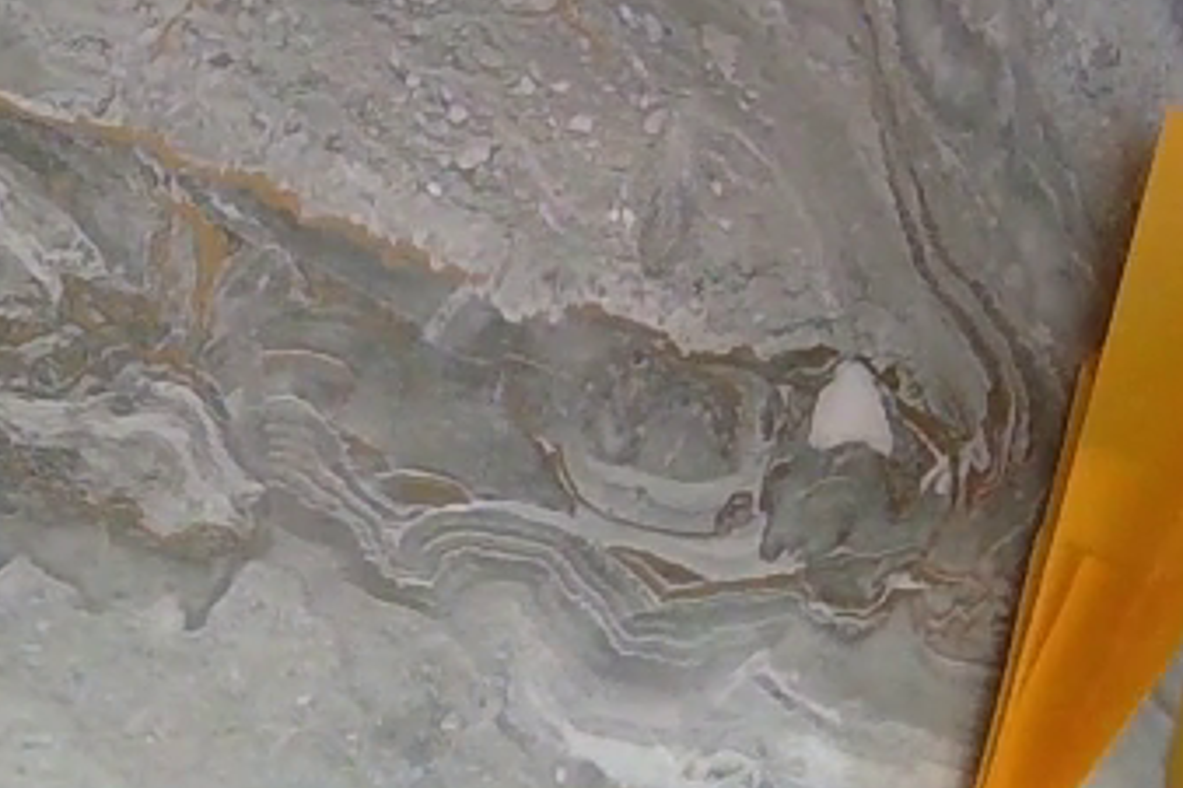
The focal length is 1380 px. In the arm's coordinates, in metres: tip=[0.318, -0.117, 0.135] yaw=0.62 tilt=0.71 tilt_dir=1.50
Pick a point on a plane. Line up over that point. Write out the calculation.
Plane: at (1156, 506)
Where the gripper would land: (75, 528)
Error right in the picture ≈ 0.231 m
Error up in the picture ≈ -0.010 m
Picture right, in the arm's axes = (cos(yaw), sin(yaw)) = (cos(0.62), sin(0.62)) = (0.814, 0.581)
Picture up, in the arm's axes = (-sin(yaw), cos(yaw)) = (-0.581, 0.814)
Move = error right * picture right + error up * picture up = 0.231 * (0.814, 0.581) + (-0.010) * (-0.581, 0.814) = (0.194, 0.126) m
Target = tip + move = (0.318, -0.117) + (0.194, 0.126) = (0.512, 0.009) m
Length of the move = sqrt(0.194^2 + 0.126^2) = 0.231 m
Lined up to begin with (within 0.02 m)? 0.231 >= 0.02, so no
